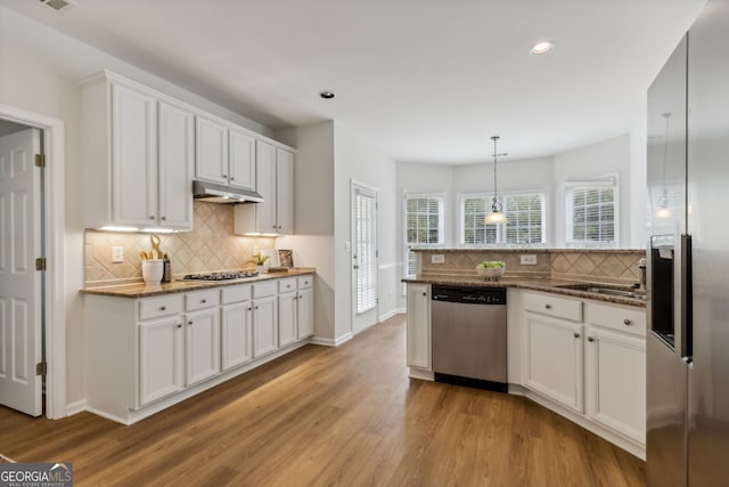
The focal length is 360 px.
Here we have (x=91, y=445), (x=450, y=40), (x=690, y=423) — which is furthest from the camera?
(x=450, y=40)

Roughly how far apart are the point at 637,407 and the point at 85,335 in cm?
371

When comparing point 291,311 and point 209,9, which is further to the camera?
point 291,311

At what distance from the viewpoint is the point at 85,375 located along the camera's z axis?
2.72 metres

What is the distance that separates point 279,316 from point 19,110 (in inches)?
103

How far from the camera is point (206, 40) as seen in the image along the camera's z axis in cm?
267

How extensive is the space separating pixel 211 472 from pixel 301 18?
2.81 meters

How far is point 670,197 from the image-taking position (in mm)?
1328

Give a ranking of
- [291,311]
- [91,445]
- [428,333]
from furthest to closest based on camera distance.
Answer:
[291,311] > [428,333] > [91,445]

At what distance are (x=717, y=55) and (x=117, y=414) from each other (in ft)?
11.8

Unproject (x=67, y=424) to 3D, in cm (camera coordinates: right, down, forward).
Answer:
(-204, 125, 249)

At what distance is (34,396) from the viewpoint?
2.59 metres

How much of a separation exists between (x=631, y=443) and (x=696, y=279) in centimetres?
153

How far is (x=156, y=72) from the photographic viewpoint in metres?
3.16

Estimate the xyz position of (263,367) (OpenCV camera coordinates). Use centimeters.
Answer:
(-103, 126, 369)

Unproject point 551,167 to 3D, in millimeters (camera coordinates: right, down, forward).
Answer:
(3306, -1346, 6395)

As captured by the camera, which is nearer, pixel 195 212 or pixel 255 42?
pixel 255 42

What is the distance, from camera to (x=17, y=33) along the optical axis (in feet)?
7.86

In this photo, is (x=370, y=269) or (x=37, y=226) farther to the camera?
(x=370, y=269)

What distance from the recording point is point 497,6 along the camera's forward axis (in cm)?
230

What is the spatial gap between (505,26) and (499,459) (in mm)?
2791

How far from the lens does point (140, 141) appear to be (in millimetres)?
2811

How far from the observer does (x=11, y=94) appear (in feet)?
7.80
